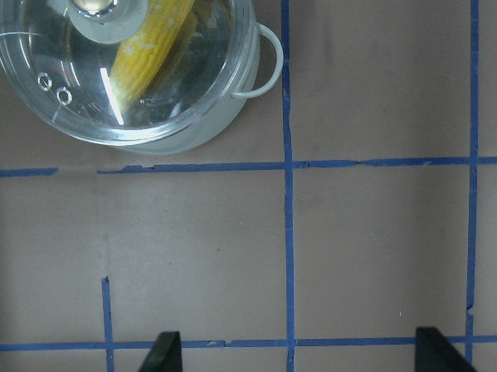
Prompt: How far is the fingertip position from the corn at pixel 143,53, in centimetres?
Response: 35.5 cm.

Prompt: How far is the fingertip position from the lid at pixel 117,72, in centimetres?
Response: 36.0 cm.

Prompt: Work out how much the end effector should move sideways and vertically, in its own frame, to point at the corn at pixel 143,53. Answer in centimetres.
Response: 14.4 cm to the left, then 18.3 cm up.

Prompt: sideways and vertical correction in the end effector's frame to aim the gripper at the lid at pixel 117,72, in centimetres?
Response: 17.3 cm to the left, then 16.4 cm up.

